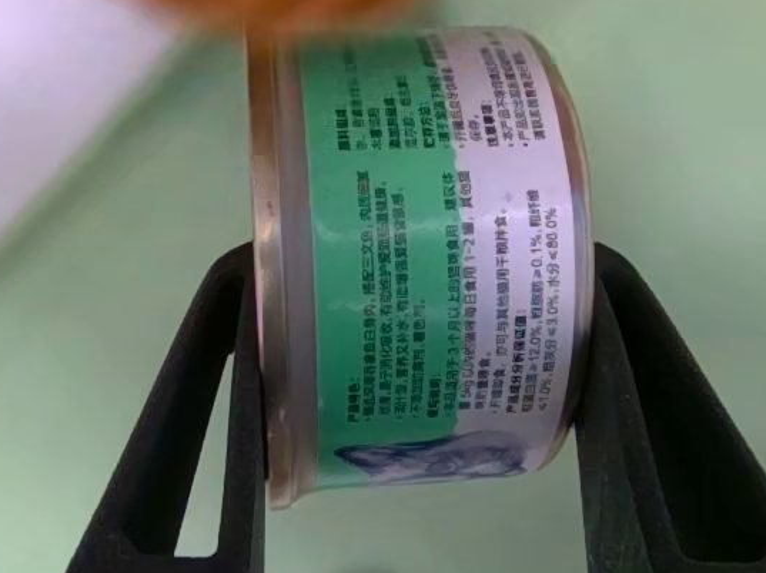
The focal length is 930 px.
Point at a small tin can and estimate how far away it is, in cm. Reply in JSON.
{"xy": [420, 166], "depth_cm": 10.0}
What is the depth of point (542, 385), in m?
0.102
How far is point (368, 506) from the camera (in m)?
0.208
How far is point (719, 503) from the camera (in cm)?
8.4
